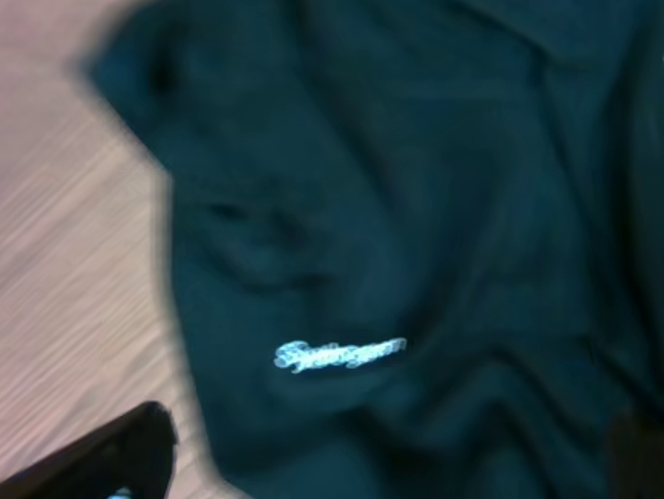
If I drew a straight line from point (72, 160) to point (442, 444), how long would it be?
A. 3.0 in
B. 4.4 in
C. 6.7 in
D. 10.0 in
D
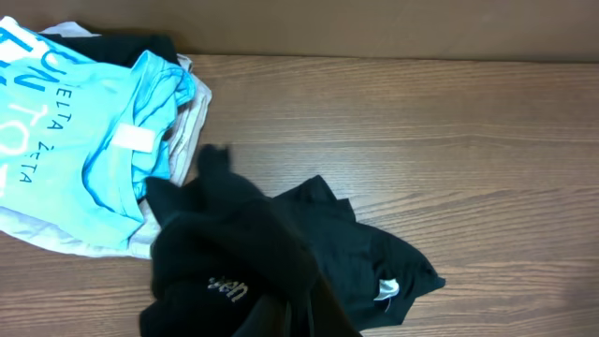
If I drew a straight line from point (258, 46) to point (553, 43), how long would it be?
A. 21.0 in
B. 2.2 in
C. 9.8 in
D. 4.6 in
A
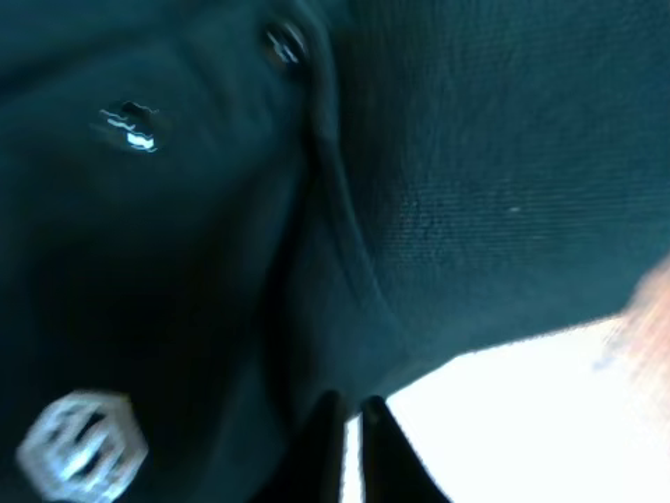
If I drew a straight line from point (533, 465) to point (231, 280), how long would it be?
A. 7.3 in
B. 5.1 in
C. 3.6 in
A
